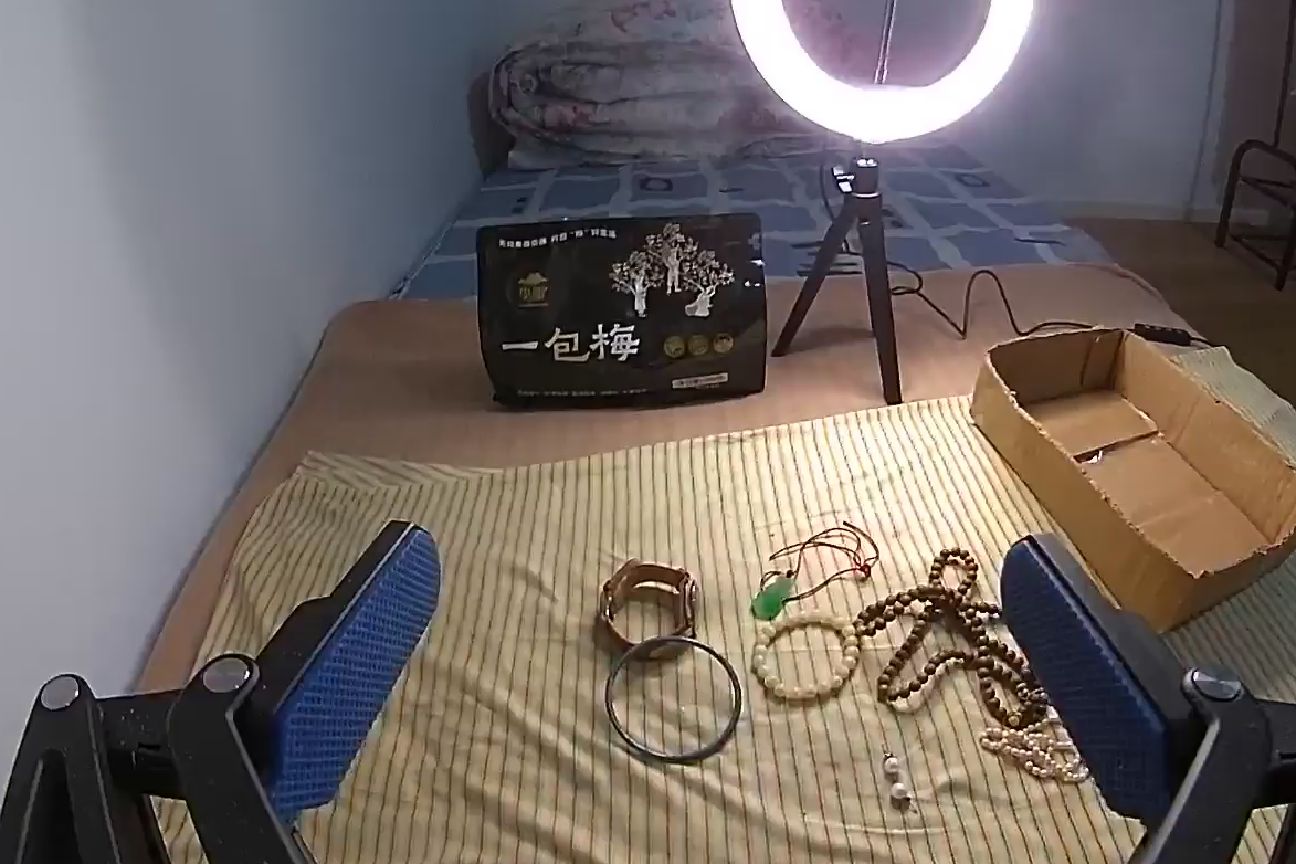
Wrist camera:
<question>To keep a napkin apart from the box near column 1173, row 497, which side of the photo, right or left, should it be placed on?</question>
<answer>left</answer>
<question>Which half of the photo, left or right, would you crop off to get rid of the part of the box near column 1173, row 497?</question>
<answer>right</answer>
